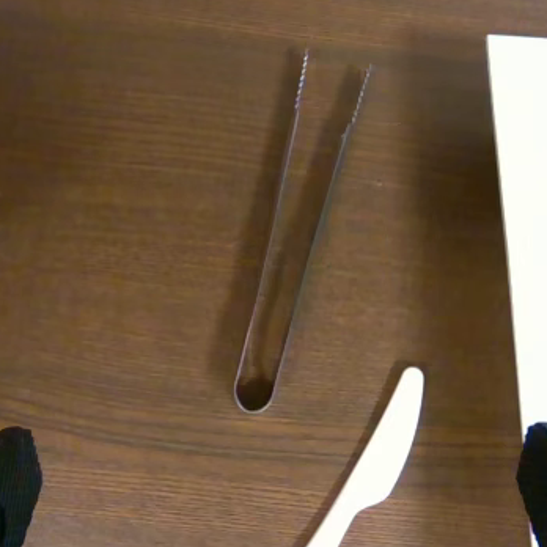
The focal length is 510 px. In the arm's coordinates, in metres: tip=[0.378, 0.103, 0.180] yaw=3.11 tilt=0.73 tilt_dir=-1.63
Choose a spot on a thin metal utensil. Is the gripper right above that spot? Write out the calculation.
Thin metal utensil: pixel (261, 403)
Where the gripper would land: (271, 429)
Error right in the image ≈ -0.005 m
Error up in the image ≈ 0.014 m
Image right, in the arm's axes = (cos(yaw), sin(yaw)) = (cos(3.11), sin(3.11)) = (-1.000, 0.032)
Image up, in the arm's axes = (-sin(yaw), cos(yaw)) = (-0.032, -1.000)
Move = error right × image right + error up × image up = -0.005 × (-1.000, 0.032) + 0.014 × (-0.032, -1.000) = (0.005, -0.014) m
Target = tip + move = (0.378, 0.103) + (0.005, -0.014) = (0.383, 0.089) m
Distance to move = √(0.005² + (-0.014)²) = 0.015 m
Lined up (within 0.02 m)? 0.015 < 0.02, so yes
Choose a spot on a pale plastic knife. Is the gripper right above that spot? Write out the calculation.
Pale plastic knife: pixel (373, 477)
Where the gripper would land: (271, 429)
Error right in the image ≈ 0.056 m
Error up in the image ≈ -0.024 m
Image right, in the arm's axes = (cos(yaw), sin(yaw)) = (cos(3.11), sin(3.11)) = (-1.000, 0.032)
Image up, in the arm's axes = (-sin(yaw), cos(yaw)) = (-0.032, -1.000)
Move = error right × image right + error up × image up = 0.056 × (-1.000, 0.032) + (-0.024) × (-0.032, -1.000) = (-0.055, 0.026) m
Target = tip + move = (0.378, 0.103) + (-0.055, 0.026) = (0.323, 0.129) m
Distance to move = √((-0.055)² + 0.026²) = 0.061 m
Lined up (within 0.02 m)? 0.061 ≥ 0.02, so no
